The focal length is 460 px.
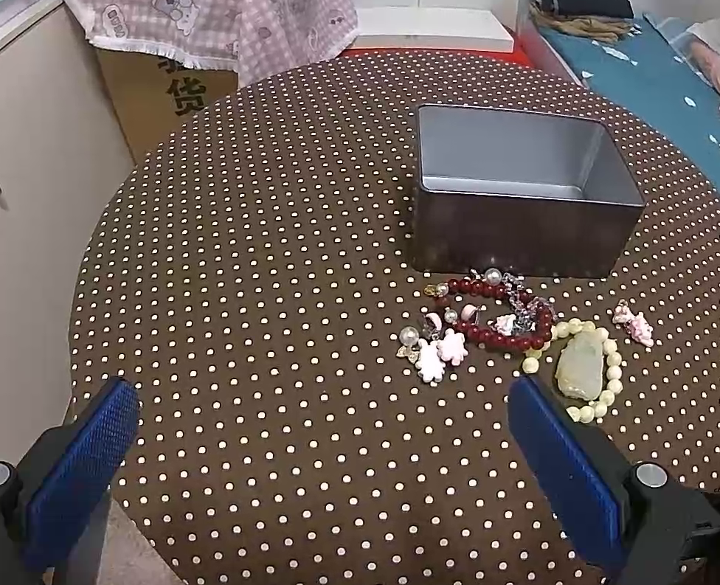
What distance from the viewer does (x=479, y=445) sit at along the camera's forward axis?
227 mm

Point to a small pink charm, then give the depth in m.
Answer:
(631, 322), 0.258 m

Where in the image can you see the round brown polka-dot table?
[289,348]

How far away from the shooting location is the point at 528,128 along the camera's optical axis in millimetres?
300

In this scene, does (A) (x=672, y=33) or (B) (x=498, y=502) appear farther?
(A) (x=672, y=33)

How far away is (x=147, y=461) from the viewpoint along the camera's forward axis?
220 millimetres

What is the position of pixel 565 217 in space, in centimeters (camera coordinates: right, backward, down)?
(12.2, -24.8, -4.2)

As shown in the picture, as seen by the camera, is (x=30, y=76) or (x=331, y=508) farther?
(x=30, y=76)

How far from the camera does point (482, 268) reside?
29.0cm

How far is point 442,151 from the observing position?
32.5cm

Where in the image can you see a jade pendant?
(580,370)

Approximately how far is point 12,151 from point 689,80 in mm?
1832

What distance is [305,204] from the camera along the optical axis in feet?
1.102

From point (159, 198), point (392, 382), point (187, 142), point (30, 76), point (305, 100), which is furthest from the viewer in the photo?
point (30, 76)

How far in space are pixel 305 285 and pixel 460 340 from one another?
0.104 metres

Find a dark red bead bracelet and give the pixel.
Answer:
(502, 330)

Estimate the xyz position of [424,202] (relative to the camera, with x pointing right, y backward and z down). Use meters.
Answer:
(0.036, -0.250, -0.050)

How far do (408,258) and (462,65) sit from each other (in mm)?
303

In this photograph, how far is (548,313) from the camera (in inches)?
10.29

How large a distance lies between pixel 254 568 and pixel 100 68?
3.725 ft

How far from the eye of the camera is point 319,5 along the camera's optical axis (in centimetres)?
110.6

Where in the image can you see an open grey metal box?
(521, 193)
